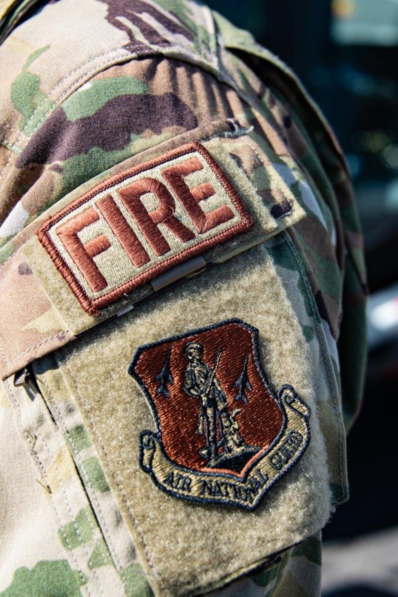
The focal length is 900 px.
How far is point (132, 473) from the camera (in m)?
0.371
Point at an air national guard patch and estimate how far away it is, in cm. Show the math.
Position in the image: (217, 417)
Endpoints: (178, 336), (257, 505)
Apparent size = √((257 - 178)² + (505 - 336)²) = 187 px
Actual size ≈ 7.8 cm
Distance from the camera = focal length × actual size / apparent size = 900 × 7.8 / 187 = 37.5 cm
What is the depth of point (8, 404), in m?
0.398
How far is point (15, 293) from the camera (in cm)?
38.6
